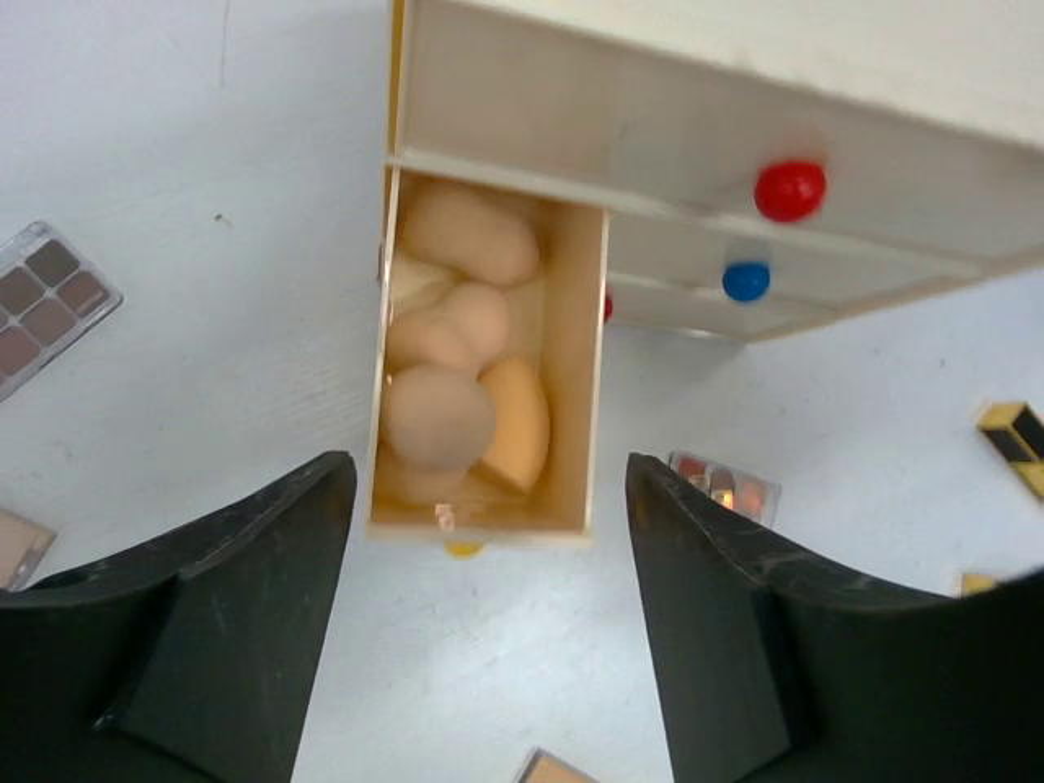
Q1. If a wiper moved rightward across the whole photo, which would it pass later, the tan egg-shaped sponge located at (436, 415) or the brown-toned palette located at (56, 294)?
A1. the tan egg-shaped sponge

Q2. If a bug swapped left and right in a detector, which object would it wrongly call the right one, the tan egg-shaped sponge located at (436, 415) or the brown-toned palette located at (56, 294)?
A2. the brown-toned palette

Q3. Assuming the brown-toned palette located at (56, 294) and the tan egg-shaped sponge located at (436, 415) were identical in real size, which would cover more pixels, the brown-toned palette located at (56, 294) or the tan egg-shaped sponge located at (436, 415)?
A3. the tan egg-shaped sponge

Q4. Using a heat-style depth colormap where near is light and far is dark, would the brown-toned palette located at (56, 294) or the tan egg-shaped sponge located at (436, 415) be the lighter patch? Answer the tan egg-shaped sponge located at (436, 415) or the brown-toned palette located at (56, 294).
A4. the tan egg-shaped sponge

